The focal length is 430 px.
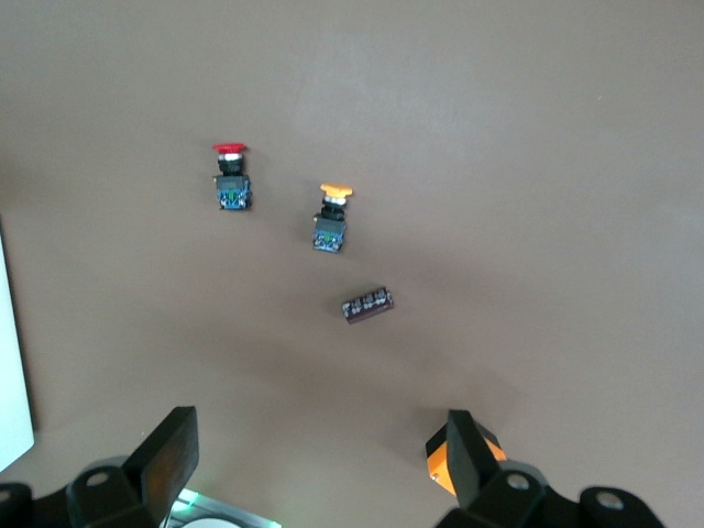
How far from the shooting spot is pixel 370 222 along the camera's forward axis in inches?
21.16

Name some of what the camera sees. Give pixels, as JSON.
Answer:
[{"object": "orange box", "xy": [440, 466]}]

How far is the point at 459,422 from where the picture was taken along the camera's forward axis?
0.14 meters

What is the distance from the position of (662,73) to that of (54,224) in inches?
30.40

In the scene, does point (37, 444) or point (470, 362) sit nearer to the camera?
point (470, 362)

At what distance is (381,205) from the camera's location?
0.53 meters

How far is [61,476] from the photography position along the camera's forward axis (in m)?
0.67

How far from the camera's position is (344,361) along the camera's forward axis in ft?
1.92

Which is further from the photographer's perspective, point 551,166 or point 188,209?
point 188,209

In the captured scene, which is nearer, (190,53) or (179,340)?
(190,53)

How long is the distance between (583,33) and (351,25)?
26.1cm

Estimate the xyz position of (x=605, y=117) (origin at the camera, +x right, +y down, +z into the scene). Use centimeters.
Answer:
(29.2, -17.3, 49.2)

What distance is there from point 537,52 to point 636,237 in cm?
25.4

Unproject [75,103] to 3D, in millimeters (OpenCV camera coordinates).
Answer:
(-347, -201, 524)

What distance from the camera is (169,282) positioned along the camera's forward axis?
1.880 ft

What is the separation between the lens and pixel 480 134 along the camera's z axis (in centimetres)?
50.5

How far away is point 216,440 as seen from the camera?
2.066 ft

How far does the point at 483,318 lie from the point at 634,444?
0.948ft
